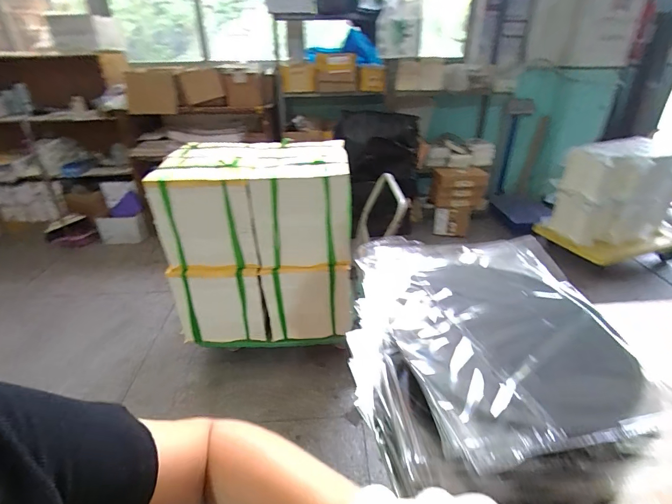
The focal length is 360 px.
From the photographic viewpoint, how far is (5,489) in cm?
17.8

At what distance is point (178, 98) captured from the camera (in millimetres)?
2197

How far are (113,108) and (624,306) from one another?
2.881 metres

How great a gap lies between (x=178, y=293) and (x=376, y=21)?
1981mm

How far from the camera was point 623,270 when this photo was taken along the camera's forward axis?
2175 millimetres

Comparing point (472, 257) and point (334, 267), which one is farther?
point (334, 267)

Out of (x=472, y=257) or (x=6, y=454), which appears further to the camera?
(x=472, y=257)

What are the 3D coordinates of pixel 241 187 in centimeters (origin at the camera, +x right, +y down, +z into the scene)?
(-33.7, -23.0, 128.3)

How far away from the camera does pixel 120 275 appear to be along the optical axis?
235.0cm

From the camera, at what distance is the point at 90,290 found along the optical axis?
7.436 feet

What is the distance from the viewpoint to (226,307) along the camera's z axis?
1564 millimetres

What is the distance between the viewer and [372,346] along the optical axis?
1.883 ft

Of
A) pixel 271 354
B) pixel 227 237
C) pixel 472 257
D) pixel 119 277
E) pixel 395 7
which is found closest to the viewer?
pixel 472 257

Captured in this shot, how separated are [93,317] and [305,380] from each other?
1371 millimetres

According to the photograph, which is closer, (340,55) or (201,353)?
(201,353)

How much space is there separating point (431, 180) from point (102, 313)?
94.73 inches

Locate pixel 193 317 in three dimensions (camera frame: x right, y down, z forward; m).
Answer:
(-0.632, 0.291, 1.596)

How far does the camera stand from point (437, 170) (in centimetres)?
262.8

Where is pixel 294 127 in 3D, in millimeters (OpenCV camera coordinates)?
(-298, -894, 2568)

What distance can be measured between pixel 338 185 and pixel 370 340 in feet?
2.768

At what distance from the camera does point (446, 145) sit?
9.028 ft

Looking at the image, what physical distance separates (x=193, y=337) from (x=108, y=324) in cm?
77.8

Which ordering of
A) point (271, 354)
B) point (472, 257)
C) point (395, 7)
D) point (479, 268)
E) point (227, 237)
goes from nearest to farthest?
point (479, 268) → point (472, 257) → point (227, 237) → point (271, 354) → point (395, 7)
